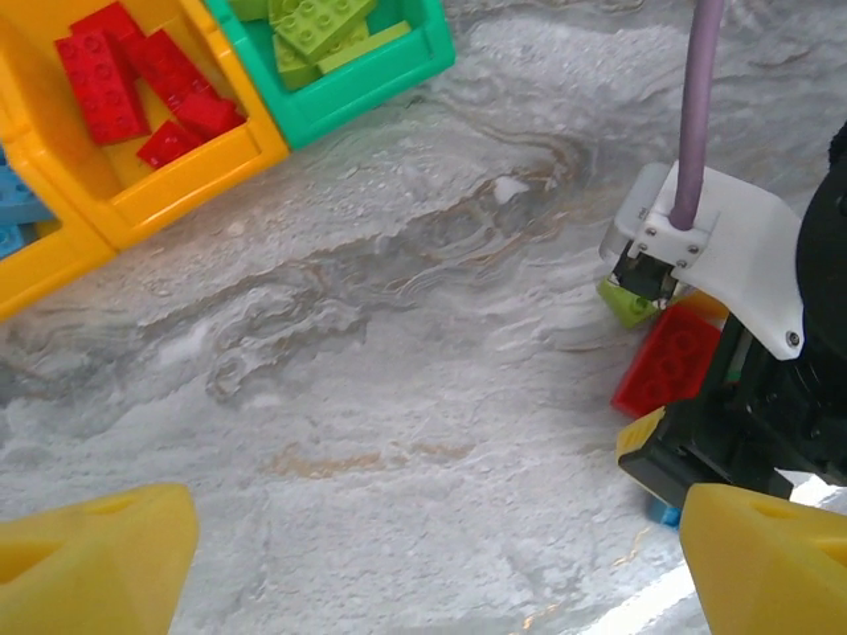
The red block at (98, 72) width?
Around 3.6 centimeters, I'd say.
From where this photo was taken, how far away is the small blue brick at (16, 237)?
Depth: 32.4 centimeters.
